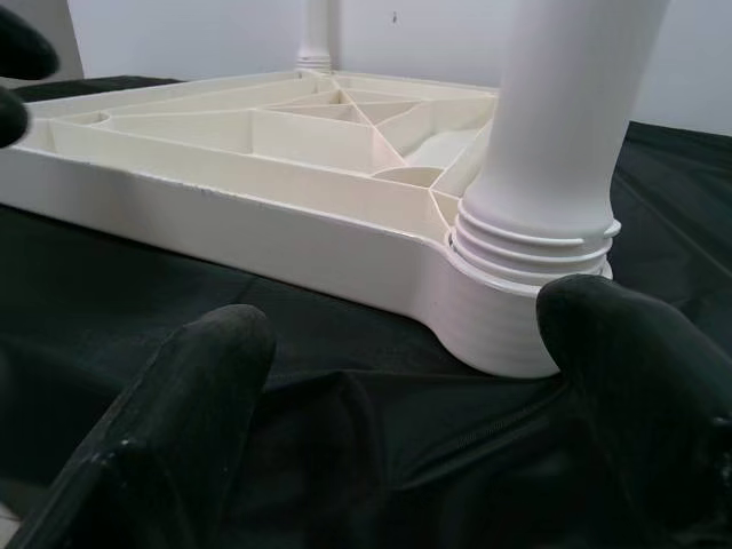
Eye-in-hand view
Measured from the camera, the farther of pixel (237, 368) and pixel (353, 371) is pixel (353, 371).
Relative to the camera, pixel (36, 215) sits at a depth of 0.249 m.
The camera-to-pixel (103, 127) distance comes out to 0.281 m.
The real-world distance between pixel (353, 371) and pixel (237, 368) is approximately 0.076 m.
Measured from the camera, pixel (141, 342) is 0.156 m away.
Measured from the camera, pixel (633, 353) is 0.070 m away.
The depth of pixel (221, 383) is 0.072 m.
